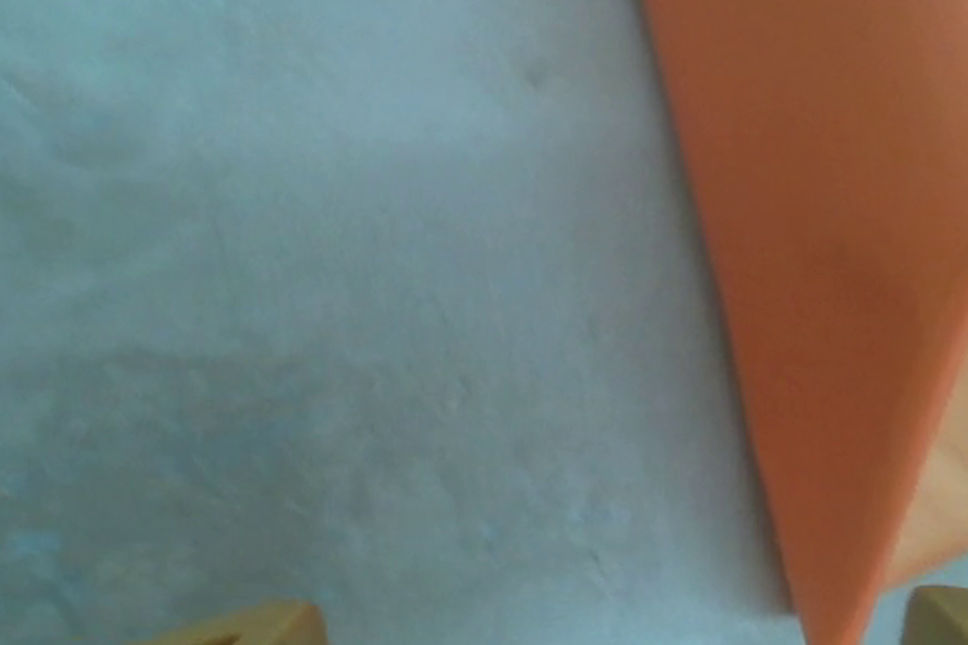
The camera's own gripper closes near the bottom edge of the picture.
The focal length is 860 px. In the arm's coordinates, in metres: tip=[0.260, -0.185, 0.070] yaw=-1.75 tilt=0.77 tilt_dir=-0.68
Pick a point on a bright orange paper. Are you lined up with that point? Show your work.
Bright orange paper: at (964, 27)
Where the gripper would land, going straight down: (468, 584)
Error right in the image: about 0.041 m
Error up in the image: about 0.072 m
Image right, in the arm's axes = (cos(yaw), sin(yaw)) = (cos(-1.75), sin(-1.75)) = (-0.178, -0.984)
Image up, in the arm's axes = (-sin(yaw), cos(yaw)) = (0.984, -0.178)
Move = error right * image right + error up * image up = 0.041 * (-0.178, -0.984) + 0.072 * (0.984, -0.178) = (0.064, -0.053) m
Goal = tip + move = (0.260, -0.185) + (0.064, -0.053) = (0.324, -0.238) m
Distance to move = sqrt(0.064^2 + (-0.053)^2) = 0.083 m
Lined up (within 0.02 m)? 0.083 >= 0.02, so no
